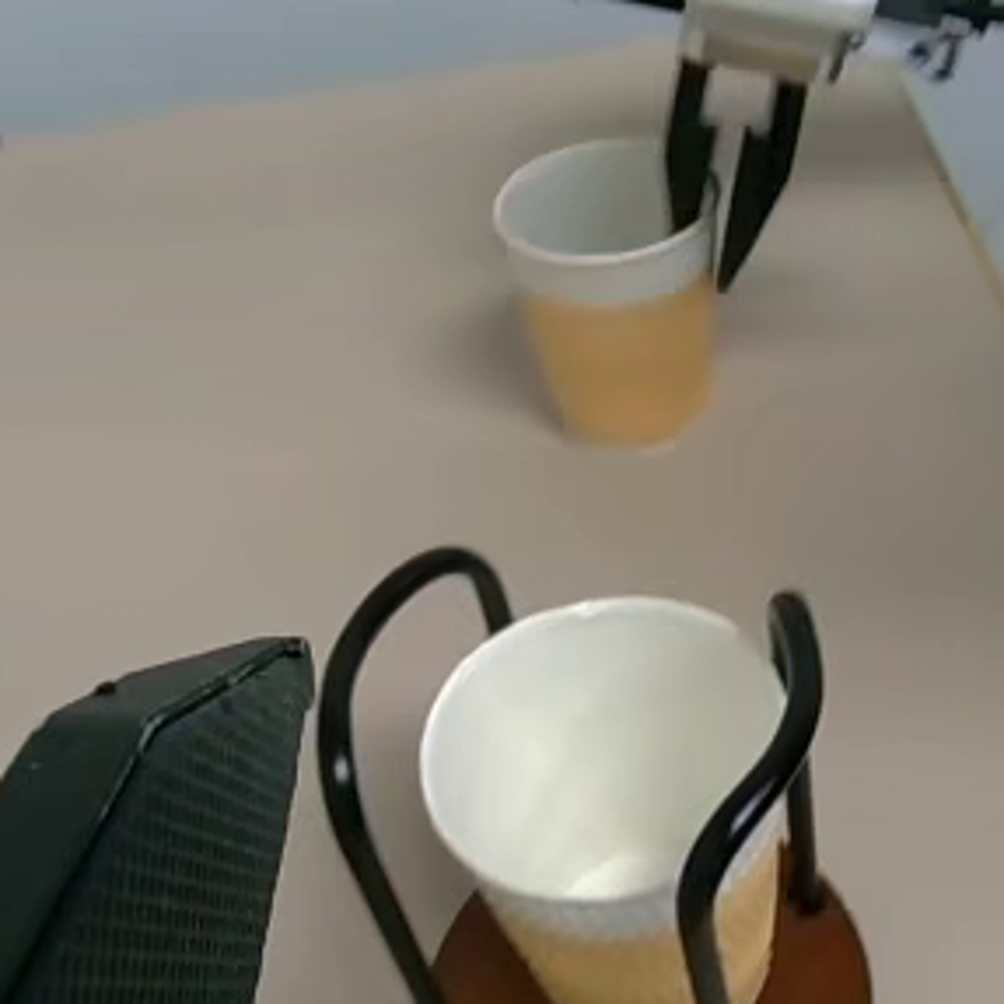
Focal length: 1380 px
* **estimated depth of the paper cup at <613, 292>:** 42.4 centimetres
* **the paper cup at <613, 292> span across:** 6.0 centimetres
* **the paper cup at <613, 292> real-world length:** 10.1 centimetres
